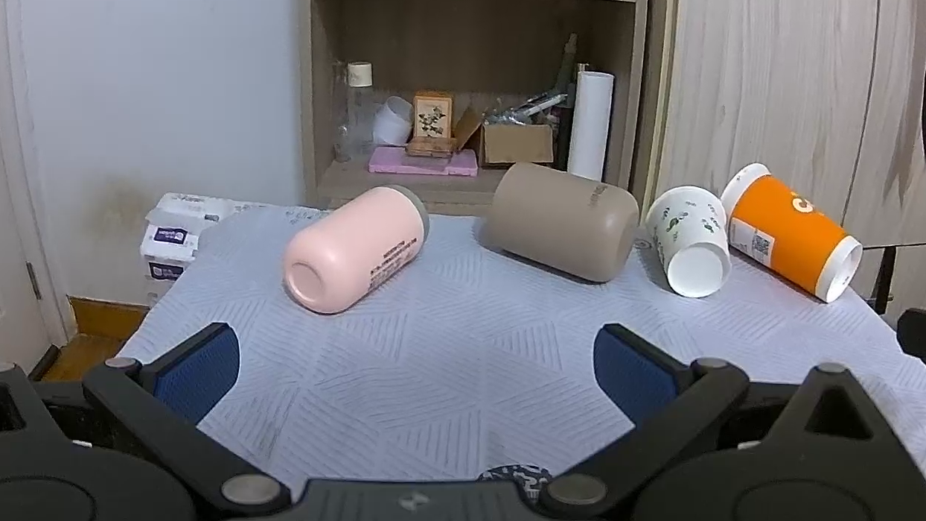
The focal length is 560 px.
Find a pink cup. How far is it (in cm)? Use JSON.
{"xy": [356, 250], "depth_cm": 35.9}
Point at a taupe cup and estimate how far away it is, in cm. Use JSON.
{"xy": [564, 231], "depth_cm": 39.9}
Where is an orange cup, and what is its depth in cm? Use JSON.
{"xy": [791, 236], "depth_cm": 39.0}
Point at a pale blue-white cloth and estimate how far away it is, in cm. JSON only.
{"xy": [441, 380], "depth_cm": 31.0}
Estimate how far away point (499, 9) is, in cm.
97.5
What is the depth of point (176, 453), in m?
0.065
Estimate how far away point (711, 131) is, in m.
0.691
